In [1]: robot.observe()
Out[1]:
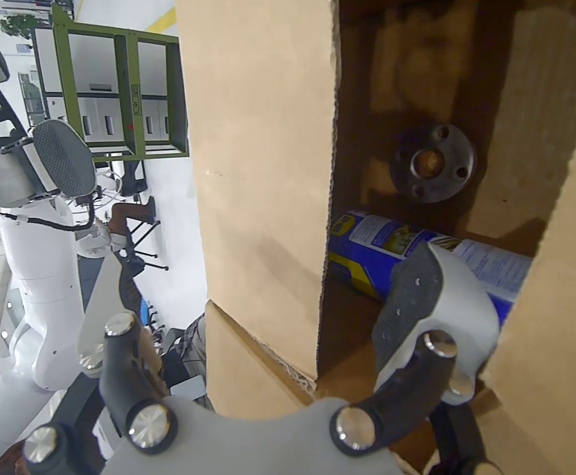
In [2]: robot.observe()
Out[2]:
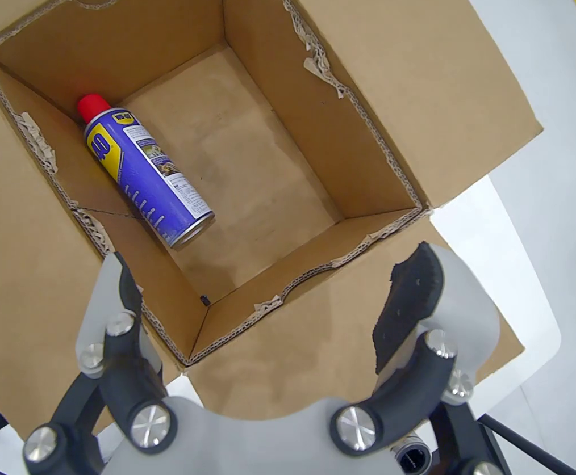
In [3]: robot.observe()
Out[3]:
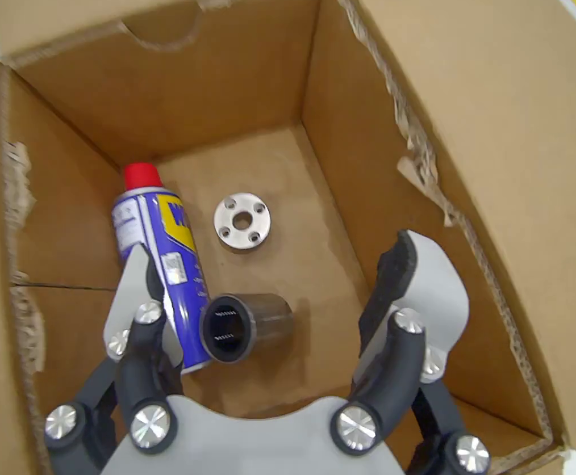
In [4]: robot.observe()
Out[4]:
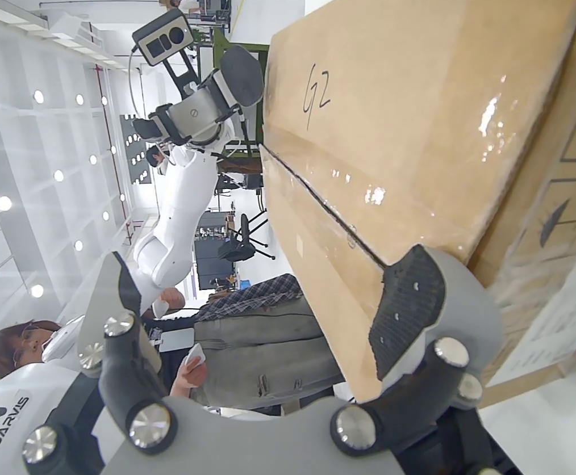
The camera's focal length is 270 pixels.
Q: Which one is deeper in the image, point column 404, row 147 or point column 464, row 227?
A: Point column 404, row 147.
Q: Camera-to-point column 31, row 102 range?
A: About 4.296 metres.
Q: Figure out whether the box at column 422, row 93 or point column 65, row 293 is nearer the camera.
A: The box at column 422, row 93.
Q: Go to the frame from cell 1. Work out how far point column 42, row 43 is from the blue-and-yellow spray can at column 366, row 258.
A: About 1.975 metres.
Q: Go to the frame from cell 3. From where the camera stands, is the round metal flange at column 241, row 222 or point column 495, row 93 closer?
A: Point column 495, row 93.
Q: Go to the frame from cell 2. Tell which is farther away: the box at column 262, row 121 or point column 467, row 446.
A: The box at column 262, row 121.
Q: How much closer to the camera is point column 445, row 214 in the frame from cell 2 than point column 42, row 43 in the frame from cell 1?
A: 0.821 metres.
